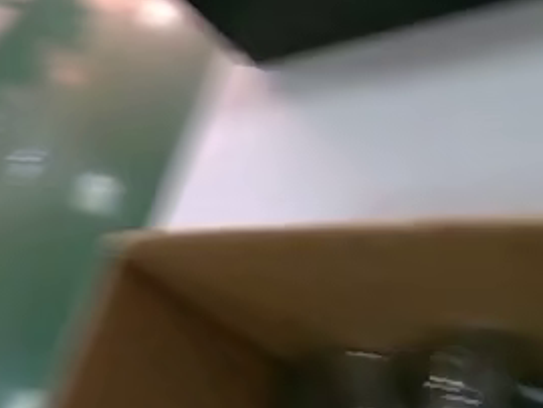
Next: the spot at pixel 297,47 or the spot at pixel 67,247, which is closer to the camera?
a: the spot at pixel 67,247
b: the spot at pixel 297,47

b

Out of the spot at pixel 517,239 and the spot at pixel 396,73, which one is the farther away?
a: the spot at pixel 396,73
b: the spot at pixel 517,239

a

Is the spot at pixel 527,81 further away from the camera than the spot at pixel 192,310?
a: Yes
b: No

a

What's the distance from my viewpoint to the spot at pixel 37,350?
a: 222.4 centimetres
b: 455.6 centimetres
c: 108.5 centimetres

a

Quick check: how far is the spot at pixel 527,81 from the spot at pixel 396,73?
a: 8.9 centimetres
b: 14.2 centimetres

a

